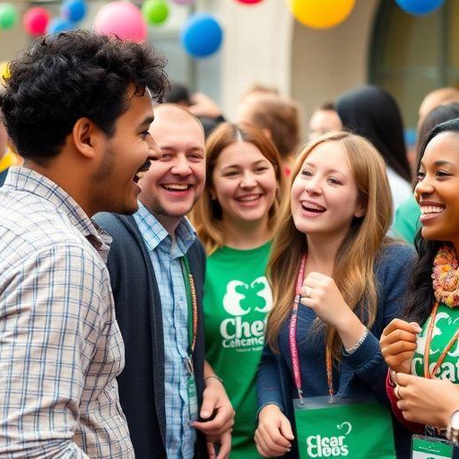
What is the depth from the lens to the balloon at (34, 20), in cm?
989.1
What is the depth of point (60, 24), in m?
9.63
